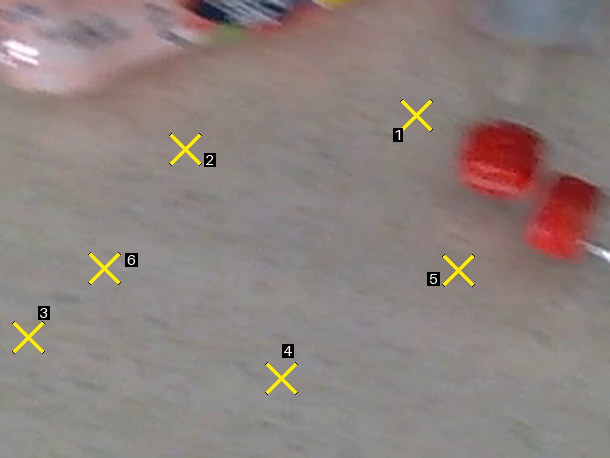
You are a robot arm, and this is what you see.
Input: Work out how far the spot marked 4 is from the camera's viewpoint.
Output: The camera is 344 mm from the spot marked 4.
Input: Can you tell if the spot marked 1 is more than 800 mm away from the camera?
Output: no
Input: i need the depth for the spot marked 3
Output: It's roughly 349 mm from the lens.
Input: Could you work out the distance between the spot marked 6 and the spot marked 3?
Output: Best guess: 41 mm.
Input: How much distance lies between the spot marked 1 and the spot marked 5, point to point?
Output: 70 mm
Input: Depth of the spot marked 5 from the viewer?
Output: The spot marked 5 sits about 356 mm away.
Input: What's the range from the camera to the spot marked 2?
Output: Close to 375 mm.
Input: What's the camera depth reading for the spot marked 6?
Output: It's 358 mm away.
